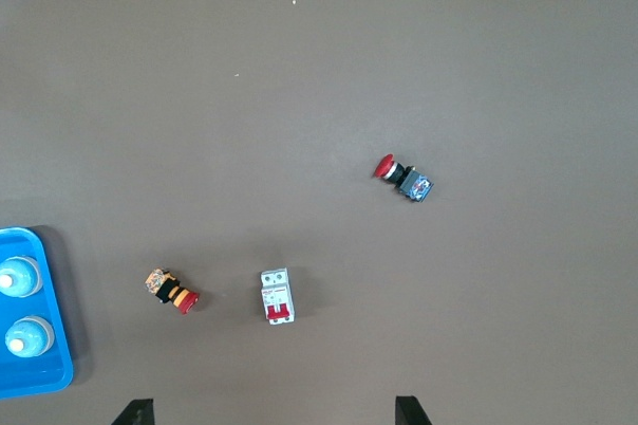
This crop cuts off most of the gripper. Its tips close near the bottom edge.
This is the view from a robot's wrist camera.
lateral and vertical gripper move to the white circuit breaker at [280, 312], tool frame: Left by 0.016 m, then down by 0.068 m.
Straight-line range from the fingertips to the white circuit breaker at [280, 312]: 0.412 m.
